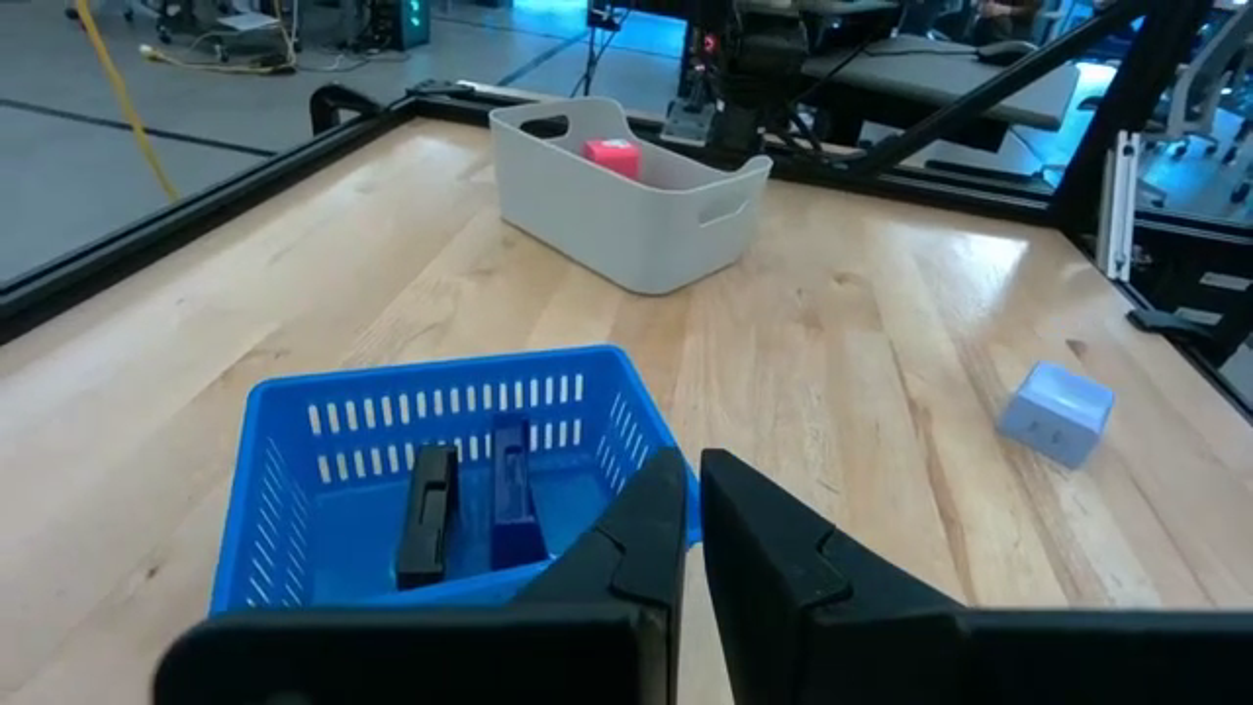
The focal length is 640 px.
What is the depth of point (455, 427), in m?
0.284
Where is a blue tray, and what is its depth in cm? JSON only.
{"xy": [337, 423], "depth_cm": 26.4}
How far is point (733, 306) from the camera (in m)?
0.460
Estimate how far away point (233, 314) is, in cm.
38.1
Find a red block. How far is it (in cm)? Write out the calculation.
Position in the image: (615, 153)
Edges: (588, 142), (638, 163)
Size in the image = sqrt((638 - 588)**2 + (163 - 142)**2) = 54 px
Physical size ~ 4.4 cm
Distance from the camera = focal length * physical size / size in the image = 640 * 4.4 / 54 = 52.1 cm
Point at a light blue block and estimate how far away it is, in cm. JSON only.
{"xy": [1054, 418], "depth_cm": 35.2}
